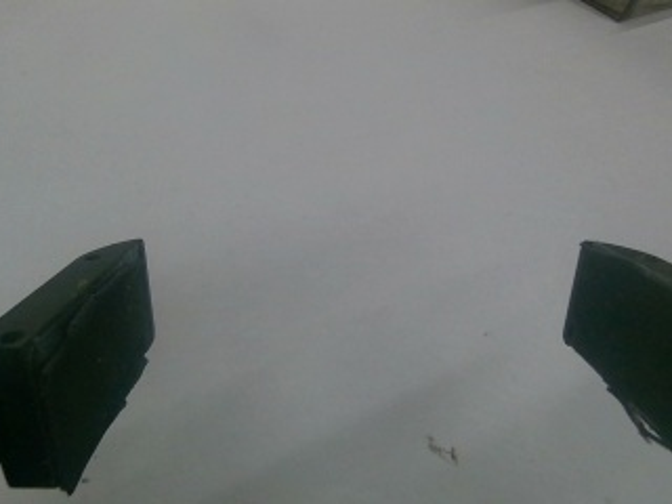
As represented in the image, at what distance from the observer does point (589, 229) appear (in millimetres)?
163

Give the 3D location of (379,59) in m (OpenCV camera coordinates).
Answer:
(0.022, -0.100, 0.236)

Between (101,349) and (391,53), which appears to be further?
(391,53)

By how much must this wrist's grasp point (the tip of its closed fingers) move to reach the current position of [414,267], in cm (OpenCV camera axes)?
(2.1, -0.1, 3.4)

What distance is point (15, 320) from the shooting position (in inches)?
2.43

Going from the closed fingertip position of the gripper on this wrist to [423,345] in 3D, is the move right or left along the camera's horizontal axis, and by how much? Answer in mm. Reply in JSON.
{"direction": "right", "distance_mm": 20}

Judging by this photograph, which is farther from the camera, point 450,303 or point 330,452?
point 450,303

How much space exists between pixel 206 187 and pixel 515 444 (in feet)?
0.41

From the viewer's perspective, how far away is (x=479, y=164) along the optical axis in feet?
0.60

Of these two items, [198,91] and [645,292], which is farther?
[198,91]

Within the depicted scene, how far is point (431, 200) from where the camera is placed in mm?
168

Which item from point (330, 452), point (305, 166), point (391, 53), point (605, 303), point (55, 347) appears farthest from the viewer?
point (391, 53)

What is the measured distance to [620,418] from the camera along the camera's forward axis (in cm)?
12.0

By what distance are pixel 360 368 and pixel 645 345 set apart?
6.5cm

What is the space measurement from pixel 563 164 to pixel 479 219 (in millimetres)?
53

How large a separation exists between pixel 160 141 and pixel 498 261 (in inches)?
5.39

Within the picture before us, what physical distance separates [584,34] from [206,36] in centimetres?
21.7

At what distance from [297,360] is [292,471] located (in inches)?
1.12

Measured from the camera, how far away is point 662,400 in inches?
3.02

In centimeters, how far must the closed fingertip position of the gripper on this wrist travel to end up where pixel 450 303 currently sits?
4.1

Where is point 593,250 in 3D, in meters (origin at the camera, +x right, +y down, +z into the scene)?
(0.049, 0.000, 0.089)

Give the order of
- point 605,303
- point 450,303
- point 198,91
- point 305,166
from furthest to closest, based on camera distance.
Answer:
point 198,91 → point 305,166 → point 450,303 → point 605,303

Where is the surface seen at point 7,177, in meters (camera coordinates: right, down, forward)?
(-0.124, -0.028, 0.162)

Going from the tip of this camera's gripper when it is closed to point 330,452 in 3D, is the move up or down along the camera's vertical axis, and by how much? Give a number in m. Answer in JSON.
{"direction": "down", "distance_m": 0.042}

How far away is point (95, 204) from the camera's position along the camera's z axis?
0.512 ft

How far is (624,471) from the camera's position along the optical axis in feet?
0.37

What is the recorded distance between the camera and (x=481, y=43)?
0.26 meters
